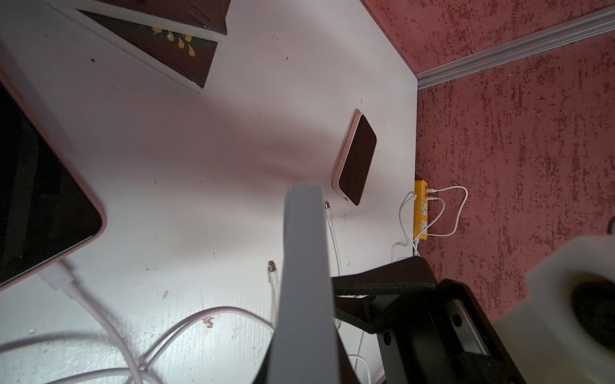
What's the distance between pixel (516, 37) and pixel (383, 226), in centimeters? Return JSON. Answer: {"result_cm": 53.3}
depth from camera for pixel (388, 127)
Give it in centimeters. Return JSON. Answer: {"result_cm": 49.1}
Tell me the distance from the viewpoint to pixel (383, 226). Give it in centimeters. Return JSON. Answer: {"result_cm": 47.4}
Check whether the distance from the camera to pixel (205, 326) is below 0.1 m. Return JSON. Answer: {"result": false}
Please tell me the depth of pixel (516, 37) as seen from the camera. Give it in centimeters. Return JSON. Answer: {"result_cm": 51.2}
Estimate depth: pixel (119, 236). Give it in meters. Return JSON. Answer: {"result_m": 0.160}
